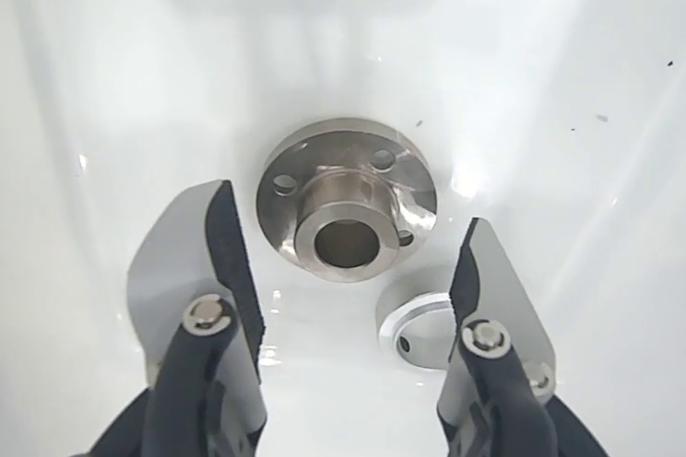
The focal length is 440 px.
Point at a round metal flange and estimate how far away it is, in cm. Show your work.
Pixel: (345, 193)
Opposite edges: (272, 244), (419, 152)
Span in pixels = √((419 - 272)² + (244 - 152)²) = 173 px
Actual span ≈ 5.2 cm
Distance from the camera = focal length · actual span / span in pixels = 440 · 5.2 / 173 = 13.2 cm
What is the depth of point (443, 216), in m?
0.15
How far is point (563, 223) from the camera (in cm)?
15.2
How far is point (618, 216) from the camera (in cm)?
15.0
